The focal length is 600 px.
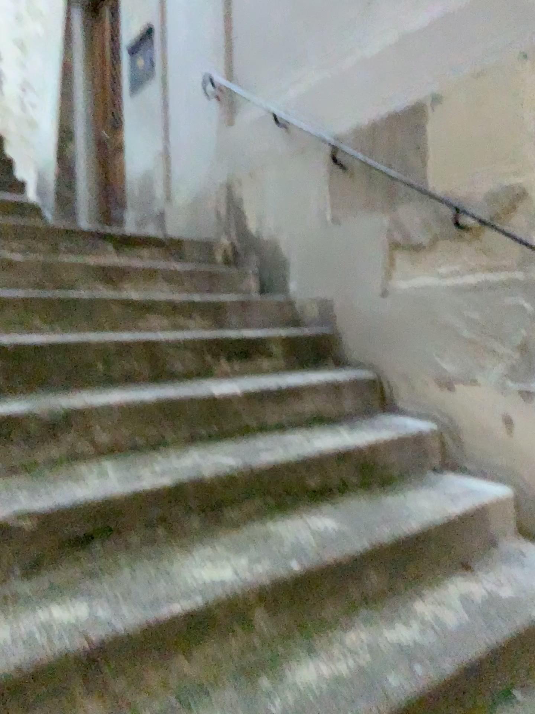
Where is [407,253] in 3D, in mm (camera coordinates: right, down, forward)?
(535, -363, 2271)

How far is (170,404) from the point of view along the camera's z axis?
74.8 inches

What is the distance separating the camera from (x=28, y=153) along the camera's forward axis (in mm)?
3699

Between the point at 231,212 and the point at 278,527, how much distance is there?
2144 mm

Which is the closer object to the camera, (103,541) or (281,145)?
(103,541)

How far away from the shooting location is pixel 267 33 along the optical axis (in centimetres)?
313

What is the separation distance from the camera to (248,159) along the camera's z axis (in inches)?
125

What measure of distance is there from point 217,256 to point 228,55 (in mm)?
1252

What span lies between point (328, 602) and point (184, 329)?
1.34 metres

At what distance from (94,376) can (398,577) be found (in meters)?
1.11

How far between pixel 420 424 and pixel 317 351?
2.08 feet

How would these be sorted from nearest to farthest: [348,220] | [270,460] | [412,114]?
1. [270,460]
2. [412,114]
3. [348,220]

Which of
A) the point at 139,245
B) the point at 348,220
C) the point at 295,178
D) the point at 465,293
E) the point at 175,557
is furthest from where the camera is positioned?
the point at 139,245

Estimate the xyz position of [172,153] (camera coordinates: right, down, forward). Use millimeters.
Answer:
(-606, -1267, 3859)

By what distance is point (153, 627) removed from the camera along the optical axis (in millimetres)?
1168

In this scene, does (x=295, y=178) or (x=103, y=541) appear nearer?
(x=103, y=541)

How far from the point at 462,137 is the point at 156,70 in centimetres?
289

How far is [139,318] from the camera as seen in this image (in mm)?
2445

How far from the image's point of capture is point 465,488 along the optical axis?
195 centimetres

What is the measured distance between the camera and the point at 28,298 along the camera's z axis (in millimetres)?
2223

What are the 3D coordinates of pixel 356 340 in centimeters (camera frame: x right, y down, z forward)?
(38, -4, 252)

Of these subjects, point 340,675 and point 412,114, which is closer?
point 340,675

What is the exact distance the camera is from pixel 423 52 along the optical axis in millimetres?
2182
